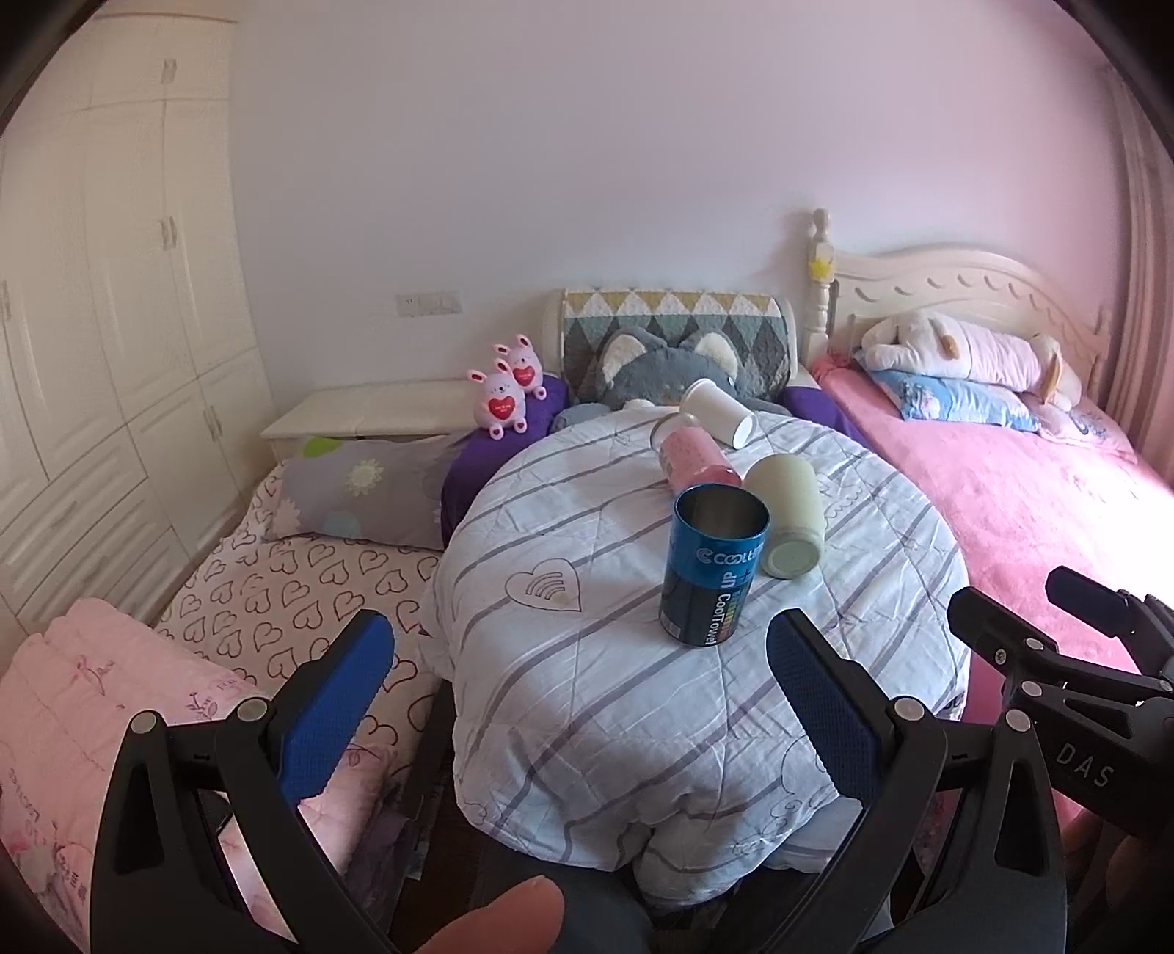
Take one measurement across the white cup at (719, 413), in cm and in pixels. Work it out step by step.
Real size ≈ 10.5 cm
Endpoints: (688, 388), (749, 438)
Apparent size = √((749 - 688)² + (438 - 388)²) = 79 px
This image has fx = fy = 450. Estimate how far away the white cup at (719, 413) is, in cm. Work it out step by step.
Depth = focal length × real size / apparent size = 450 × 10.5 / 79 = 59.8 cm
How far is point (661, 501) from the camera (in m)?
0.478
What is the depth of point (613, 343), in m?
1.173
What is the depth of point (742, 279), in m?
1.254
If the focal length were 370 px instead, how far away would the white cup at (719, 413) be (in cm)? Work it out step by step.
Depth = focal length × real size / apparent size = 370 × 10.5 / 79 = 49.2 cm
